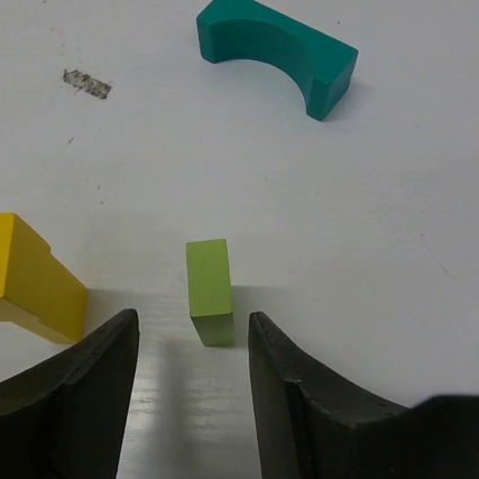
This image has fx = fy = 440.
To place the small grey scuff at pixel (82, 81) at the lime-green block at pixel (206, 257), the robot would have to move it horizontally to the right in the image.
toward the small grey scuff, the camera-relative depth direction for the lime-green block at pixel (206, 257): farther
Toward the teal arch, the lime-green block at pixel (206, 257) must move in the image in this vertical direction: up.
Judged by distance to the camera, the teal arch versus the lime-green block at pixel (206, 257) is farther.
